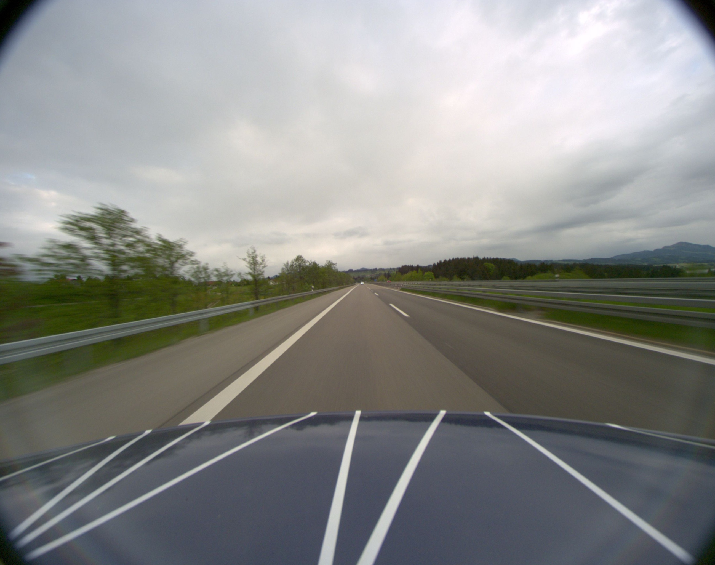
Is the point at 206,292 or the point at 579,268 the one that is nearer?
the point at 206,292

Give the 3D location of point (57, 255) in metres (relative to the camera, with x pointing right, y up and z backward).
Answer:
(-16.56, 1.64, -13.77)

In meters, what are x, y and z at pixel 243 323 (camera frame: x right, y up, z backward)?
(-5.09, -1.66, -11.05)

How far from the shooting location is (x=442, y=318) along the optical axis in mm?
11023

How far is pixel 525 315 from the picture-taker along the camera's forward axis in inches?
437

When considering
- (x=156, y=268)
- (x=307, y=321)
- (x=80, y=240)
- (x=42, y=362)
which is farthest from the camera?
(x=156, y=268)

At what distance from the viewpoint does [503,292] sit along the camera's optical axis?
1475cm

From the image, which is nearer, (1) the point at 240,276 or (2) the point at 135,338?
(2) the point at 135,338

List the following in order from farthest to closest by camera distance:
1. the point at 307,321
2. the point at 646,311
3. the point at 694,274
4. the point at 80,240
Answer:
the point at 694,274, the point at 80,240, the point at 307,321, the point at 646,311

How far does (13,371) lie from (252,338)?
458 cm

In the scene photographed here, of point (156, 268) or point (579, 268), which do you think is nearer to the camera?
point (156, 268)

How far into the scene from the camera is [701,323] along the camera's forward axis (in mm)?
4928

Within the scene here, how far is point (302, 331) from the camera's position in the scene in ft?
28.6

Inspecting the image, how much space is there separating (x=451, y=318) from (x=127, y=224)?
18.5m

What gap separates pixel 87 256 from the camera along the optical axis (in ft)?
44.4

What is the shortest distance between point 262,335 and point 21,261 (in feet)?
46.7

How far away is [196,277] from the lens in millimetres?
28622

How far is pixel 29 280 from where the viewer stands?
12.2m

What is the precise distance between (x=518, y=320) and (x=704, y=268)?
27.9 m

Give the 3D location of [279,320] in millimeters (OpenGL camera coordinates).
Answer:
(-3652, -1638, -11571)

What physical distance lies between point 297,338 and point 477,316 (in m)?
8.04

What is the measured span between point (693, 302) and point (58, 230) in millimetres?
26277

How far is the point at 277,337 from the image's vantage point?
8.01 metres
